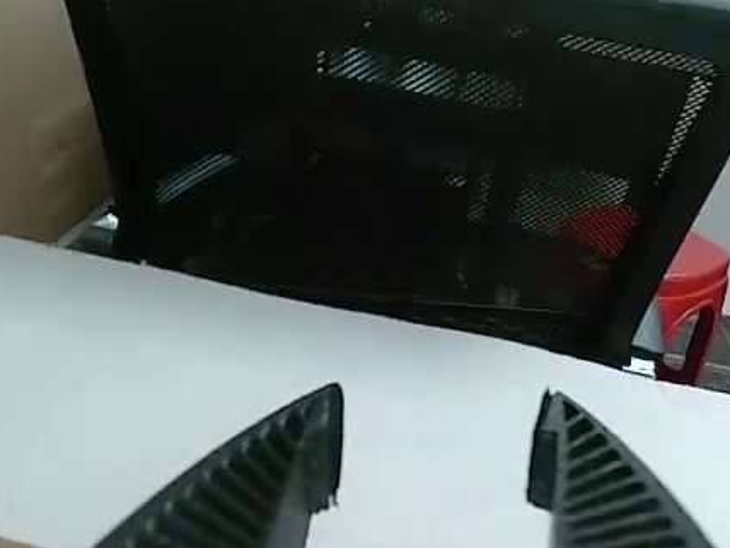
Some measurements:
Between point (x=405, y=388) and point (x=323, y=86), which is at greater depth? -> point (x=323, y=86)
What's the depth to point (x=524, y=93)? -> 47 cm
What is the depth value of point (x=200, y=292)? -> 42 cm
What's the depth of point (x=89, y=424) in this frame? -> 33 cm
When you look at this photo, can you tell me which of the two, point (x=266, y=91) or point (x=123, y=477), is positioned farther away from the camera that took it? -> point (x=266, y=91)
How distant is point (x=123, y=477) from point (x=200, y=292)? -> 14 cm
